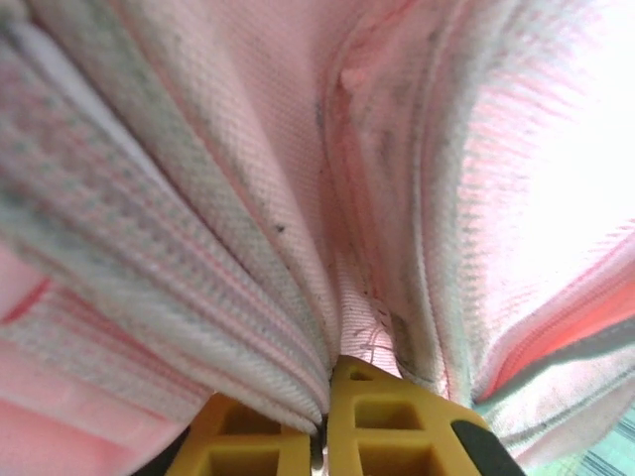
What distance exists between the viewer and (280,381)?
0.209ft

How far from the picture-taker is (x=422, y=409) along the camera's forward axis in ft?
0.221

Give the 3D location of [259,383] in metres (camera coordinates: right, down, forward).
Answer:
(-0.009, 0.024, 0.062)

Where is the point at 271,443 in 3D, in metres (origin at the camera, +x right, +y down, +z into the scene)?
(-0.007, 0.032, 0.060)

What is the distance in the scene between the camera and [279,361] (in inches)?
2.50

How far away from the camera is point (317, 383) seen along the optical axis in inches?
2.76

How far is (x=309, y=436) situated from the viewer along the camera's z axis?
0.203ft

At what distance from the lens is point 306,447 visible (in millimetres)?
58

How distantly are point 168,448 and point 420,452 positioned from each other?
0.039 meters

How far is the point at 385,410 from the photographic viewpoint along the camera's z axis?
7.3 centimetres

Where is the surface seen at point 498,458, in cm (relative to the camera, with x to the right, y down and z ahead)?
(2.6, 3.2, 5.4)

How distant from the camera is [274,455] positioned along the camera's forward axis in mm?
59

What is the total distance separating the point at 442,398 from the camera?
70 millimetres
